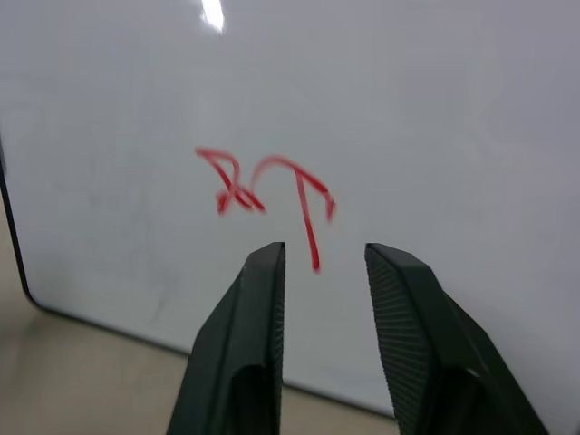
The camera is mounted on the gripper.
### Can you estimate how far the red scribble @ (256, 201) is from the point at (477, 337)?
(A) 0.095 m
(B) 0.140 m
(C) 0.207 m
(A) 0.095 m

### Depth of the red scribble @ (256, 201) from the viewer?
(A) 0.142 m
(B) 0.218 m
(A) 0.142 m

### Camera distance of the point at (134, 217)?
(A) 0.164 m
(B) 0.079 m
(A) 0.164 m

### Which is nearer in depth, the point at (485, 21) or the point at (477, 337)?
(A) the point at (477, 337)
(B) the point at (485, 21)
(A) the point at (477, 337)

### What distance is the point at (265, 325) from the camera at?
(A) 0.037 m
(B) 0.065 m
(B) 0.065 m

